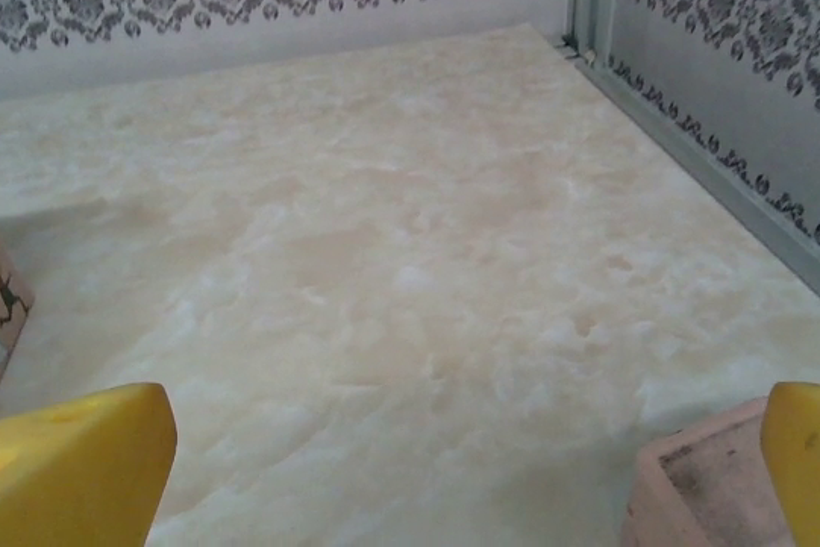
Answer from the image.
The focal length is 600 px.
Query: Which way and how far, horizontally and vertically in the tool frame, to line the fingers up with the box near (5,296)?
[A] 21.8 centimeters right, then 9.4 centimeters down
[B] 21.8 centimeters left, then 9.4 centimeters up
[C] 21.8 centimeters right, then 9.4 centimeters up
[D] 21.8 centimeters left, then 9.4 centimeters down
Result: D
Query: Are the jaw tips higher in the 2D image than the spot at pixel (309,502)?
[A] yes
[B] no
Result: A
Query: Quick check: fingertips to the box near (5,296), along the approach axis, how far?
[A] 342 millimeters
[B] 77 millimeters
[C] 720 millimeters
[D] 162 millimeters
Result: D
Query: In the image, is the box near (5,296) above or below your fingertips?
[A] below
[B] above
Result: B
